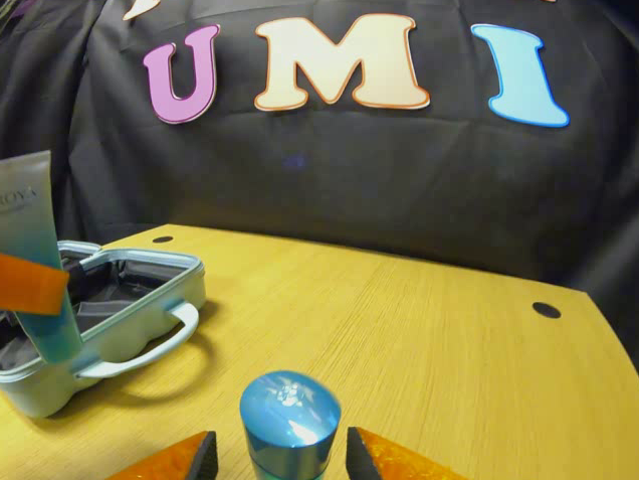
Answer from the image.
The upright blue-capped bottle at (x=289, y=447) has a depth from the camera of 8 cm.
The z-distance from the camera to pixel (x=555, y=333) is 40 cm.
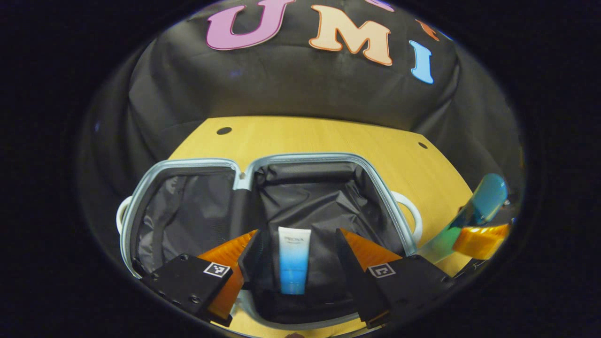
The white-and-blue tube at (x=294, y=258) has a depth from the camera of 18 cm.
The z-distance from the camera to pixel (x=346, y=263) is 9 cm.
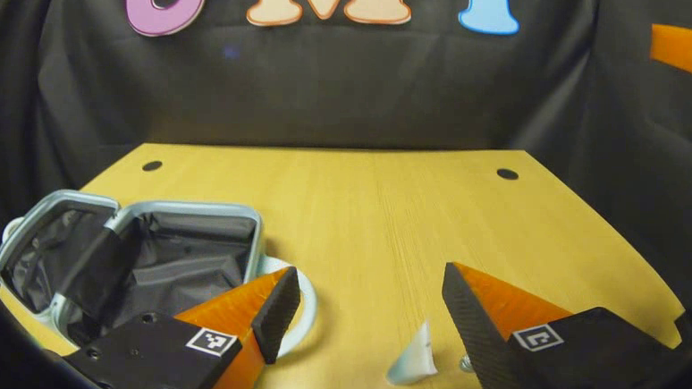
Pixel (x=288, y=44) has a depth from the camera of 50 cm.
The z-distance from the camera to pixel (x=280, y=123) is 64 cm.
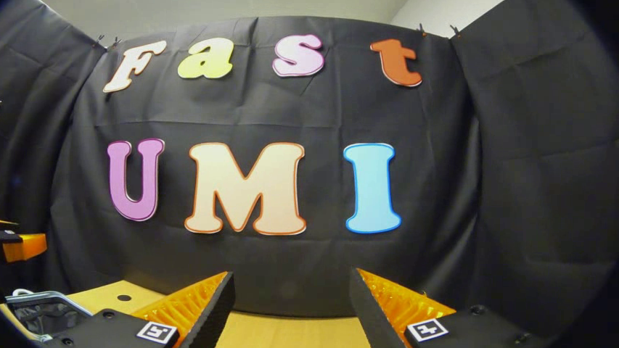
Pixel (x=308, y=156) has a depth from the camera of 71 cm.
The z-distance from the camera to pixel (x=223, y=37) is 77 cm.
